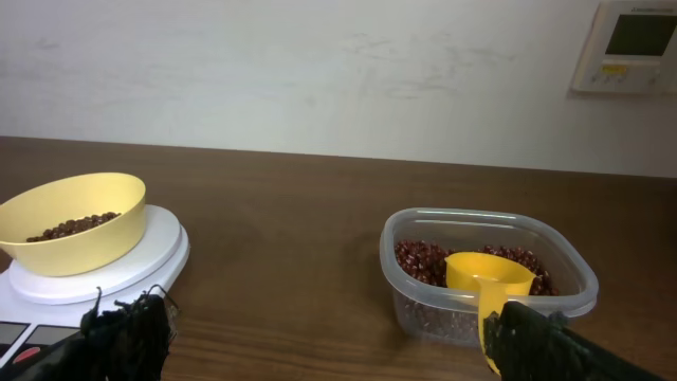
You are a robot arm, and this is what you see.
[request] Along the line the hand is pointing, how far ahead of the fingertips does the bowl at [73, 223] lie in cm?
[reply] 22.7
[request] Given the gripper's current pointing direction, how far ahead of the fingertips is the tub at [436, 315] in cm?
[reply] 12.8
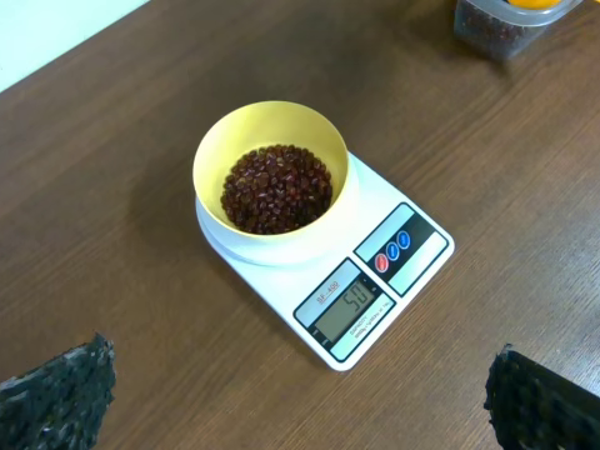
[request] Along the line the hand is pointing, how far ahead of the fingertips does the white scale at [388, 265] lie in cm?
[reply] 22.3
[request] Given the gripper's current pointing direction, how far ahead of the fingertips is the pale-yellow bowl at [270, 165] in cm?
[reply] 27.0
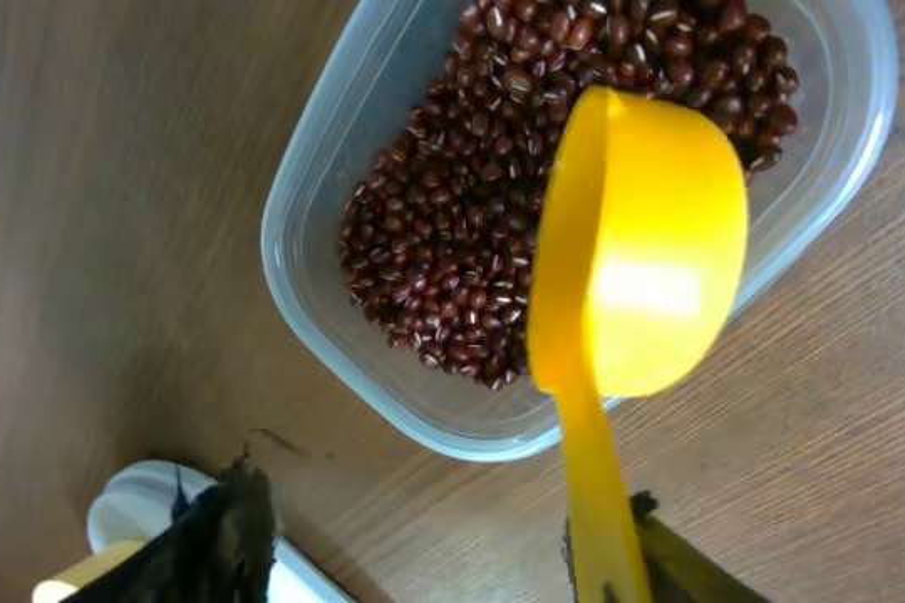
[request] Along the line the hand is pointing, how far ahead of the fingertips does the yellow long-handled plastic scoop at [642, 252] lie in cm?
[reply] 1.9
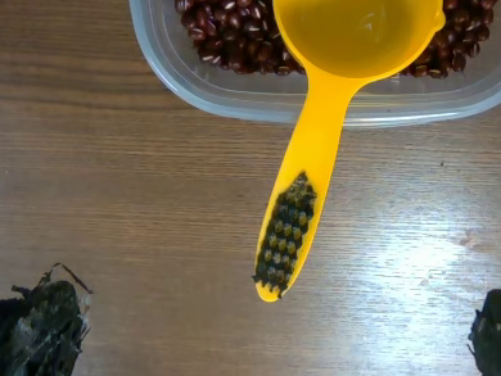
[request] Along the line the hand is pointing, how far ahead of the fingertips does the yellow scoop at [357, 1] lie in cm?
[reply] 10.1
